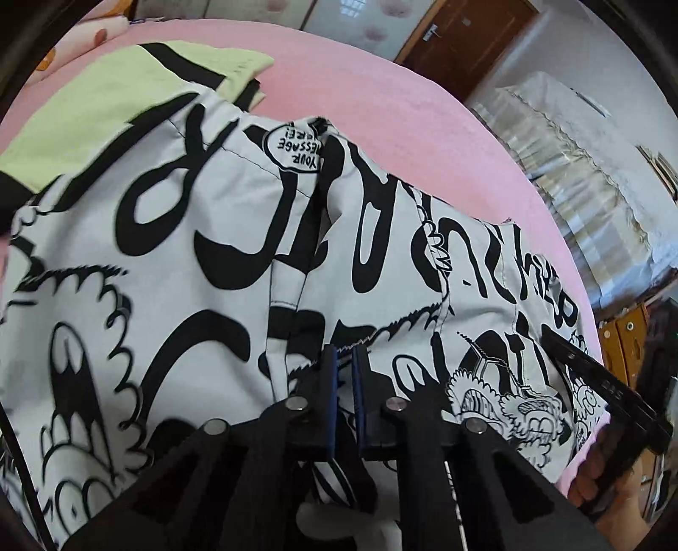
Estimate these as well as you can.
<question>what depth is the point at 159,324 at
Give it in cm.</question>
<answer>Roughly 9cm.</answer>
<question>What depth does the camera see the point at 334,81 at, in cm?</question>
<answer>That's 35cm.</answer>
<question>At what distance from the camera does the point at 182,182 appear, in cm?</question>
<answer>Its depth is about 11cm.</answer>
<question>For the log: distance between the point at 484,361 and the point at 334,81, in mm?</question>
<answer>Straight line: 470mm.</answer>
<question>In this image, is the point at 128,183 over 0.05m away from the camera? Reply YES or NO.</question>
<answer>YES</answer>
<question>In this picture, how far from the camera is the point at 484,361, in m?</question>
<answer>Maybe 0.16m.</answer>
